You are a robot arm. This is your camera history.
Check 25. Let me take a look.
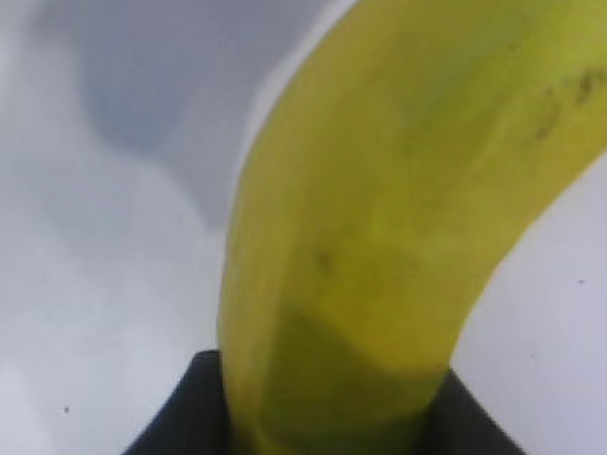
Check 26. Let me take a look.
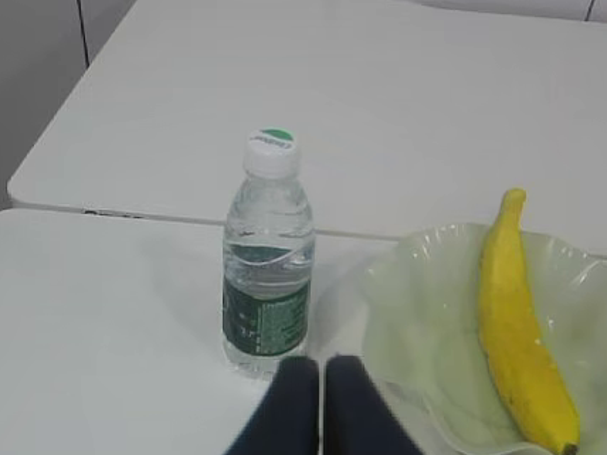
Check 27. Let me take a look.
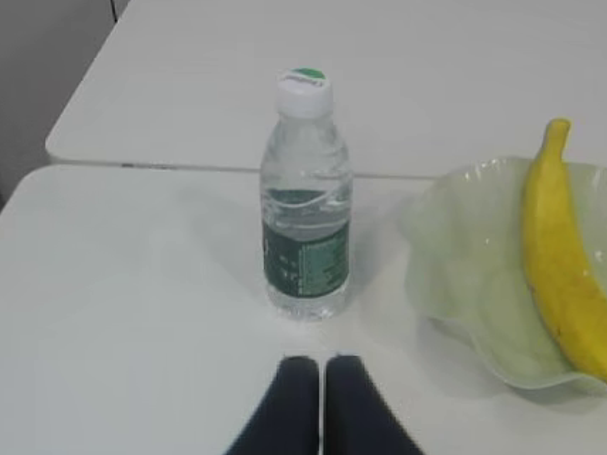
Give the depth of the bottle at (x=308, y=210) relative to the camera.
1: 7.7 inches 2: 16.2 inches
2
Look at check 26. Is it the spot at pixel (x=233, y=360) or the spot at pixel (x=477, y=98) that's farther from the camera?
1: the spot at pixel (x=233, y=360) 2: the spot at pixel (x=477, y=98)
2
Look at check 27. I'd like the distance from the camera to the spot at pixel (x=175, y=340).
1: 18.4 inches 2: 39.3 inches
1
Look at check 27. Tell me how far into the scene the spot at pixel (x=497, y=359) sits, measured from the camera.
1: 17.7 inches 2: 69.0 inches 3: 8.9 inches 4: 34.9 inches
1
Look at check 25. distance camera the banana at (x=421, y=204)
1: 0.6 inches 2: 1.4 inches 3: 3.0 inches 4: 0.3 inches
3
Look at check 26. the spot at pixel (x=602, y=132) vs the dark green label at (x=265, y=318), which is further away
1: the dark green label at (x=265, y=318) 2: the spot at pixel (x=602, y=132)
2
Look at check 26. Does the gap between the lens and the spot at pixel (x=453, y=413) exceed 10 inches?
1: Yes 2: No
1
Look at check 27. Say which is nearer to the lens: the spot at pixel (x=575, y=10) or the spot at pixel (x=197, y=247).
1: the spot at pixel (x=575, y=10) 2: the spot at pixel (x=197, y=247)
2
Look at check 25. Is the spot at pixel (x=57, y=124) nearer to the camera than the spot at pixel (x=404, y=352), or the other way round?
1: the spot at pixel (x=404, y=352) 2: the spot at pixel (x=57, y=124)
1
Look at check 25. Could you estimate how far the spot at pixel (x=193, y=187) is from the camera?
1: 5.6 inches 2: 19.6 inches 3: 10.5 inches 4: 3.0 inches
1
